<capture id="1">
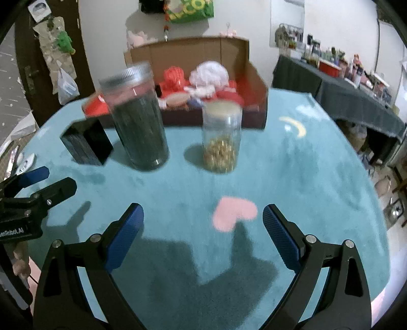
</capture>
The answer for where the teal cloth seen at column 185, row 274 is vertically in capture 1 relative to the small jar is down.
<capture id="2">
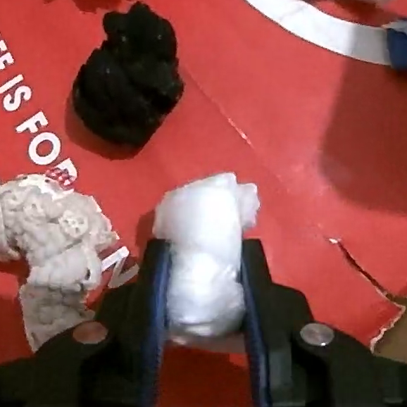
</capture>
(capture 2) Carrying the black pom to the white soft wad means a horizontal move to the right in the frame.
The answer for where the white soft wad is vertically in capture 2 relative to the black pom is down.
